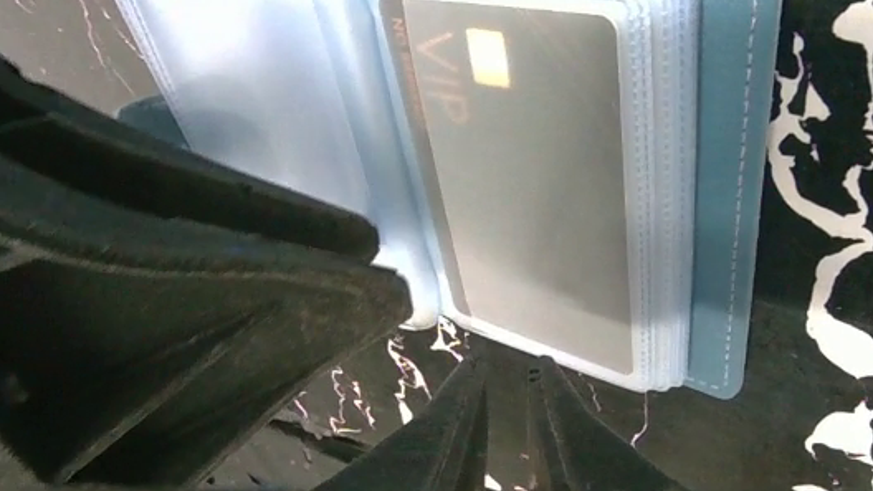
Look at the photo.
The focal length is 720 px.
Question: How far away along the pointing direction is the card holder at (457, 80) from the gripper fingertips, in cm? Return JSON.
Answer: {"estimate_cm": 4.2}

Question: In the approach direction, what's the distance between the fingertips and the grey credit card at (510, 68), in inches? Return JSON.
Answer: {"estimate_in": 1.4}

